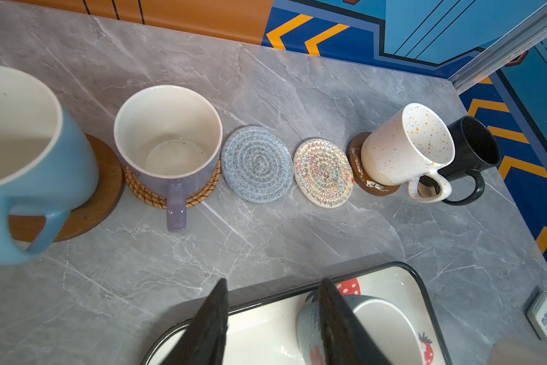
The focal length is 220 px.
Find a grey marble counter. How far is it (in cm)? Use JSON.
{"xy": [308, 233], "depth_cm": 29.6}
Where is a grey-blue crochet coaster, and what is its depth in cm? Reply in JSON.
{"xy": [256, 164], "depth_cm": 30.2}
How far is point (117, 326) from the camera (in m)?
0.20
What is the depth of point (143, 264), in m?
0.23
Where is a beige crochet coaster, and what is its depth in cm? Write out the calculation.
Pixel: (323, 172)
Opposite edges: (306, 140), (339, 206)
Apparent size = √((339 - 306)² + (206 - 140)²) = 74 px
Real size ≈ 10.7 cm
Distance from the camera = focal length · real size / apparent size = 220 · 10.7 / 74 = 31.8 cm
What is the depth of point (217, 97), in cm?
33.0
